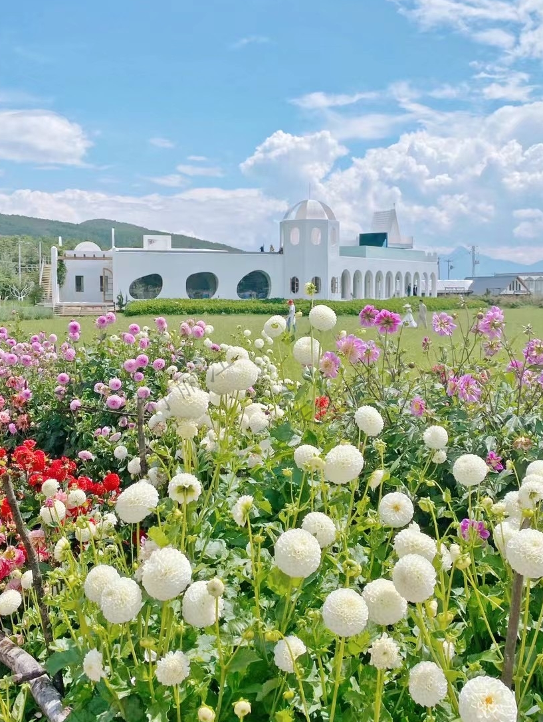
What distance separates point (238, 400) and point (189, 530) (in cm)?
50

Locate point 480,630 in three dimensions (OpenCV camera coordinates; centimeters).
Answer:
(55, 70, 174)

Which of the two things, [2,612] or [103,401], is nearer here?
[2,612]

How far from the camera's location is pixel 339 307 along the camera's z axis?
89.1ft

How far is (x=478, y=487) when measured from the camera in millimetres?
2552

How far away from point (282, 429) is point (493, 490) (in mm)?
851

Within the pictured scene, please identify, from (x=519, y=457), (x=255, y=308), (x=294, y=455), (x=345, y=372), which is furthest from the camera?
(x=255, y=308)

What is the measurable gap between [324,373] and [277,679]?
1.52 metres

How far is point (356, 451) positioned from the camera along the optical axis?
5.28 feet

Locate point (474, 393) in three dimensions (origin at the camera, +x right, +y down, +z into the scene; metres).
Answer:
(0.98, 0.16, 3.15)

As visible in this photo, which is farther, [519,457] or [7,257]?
[7,257]

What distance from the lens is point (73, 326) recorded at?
5.75 m

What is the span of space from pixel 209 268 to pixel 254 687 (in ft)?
112

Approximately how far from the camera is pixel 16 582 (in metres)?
2.63

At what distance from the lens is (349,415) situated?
3.18m

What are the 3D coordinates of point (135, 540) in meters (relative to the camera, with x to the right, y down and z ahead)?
(-0.52, 0.69, 2.61)

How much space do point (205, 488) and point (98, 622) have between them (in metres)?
0.86

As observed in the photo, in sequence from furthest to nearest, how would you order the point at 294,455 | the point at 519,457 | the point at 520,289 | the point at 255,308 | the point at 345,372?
the point at 520,289 > the point at 255,308 > the point at 345,372 > the point at 519,457 > the point at 294,455

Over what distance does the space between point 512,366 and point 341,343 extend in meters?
1.07

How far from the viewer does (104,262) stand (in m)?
37.6

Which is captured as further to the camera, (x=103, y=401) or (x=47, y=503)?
(x=103, y=401)

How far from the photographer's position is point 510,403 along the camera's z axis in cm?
322

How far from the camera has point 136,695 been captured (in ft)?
5.09
